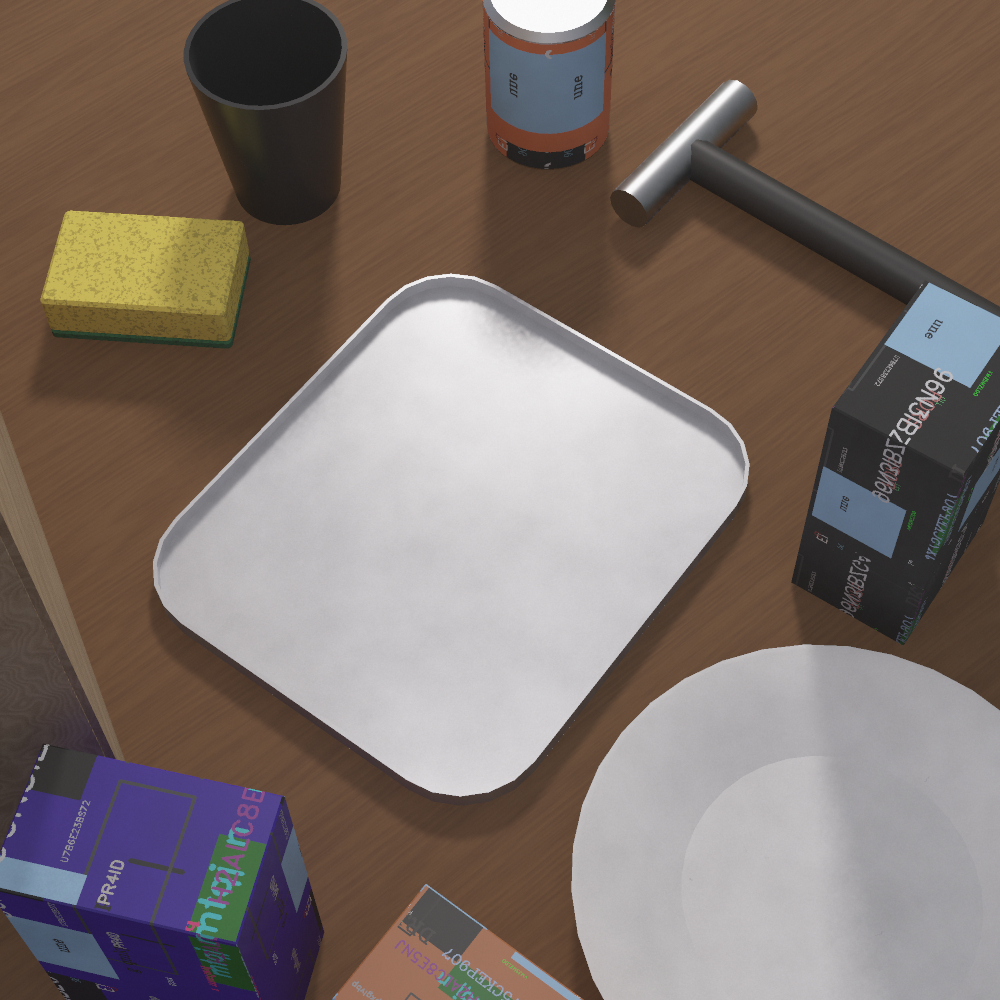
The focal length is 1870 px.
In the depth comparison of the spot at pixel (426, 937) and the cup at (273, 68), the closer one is the spot at pixel (426, 937).
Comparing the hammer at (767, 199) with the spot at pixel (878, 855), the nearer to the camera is the spot at pixel (878, 855).
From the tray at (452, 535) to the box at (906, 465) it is 256 mm.
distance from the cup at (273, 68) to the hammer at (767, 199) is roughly 294 mm
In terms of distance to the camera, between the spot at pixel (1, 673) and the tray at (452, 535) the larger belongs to the tray at (452, 535).
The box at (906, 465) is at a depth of 824 mm.
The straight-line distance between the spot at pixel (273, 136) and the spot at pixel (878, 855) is 492 mm.
